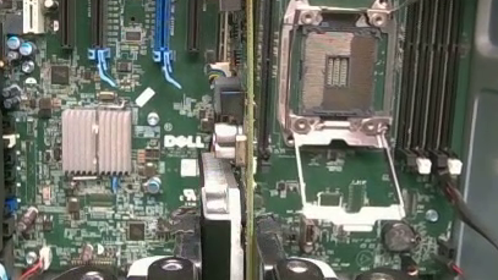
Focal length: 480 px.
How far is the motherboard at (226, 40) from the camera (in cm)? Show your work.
Real span ≈ 30.5 cm
Edge pixels: (6, 38), (469, 44)
Span in the image = sqrt((469 - 6)^2 + (44 - 38)^2) = 463 px
Depth = focal length * real span / span in the image = 480 * 30.5 / 463 = 31.6 cm
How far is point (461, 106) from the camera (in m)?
0.326
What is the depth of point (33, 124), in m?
0.319
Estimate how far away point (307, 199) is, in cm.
33.2
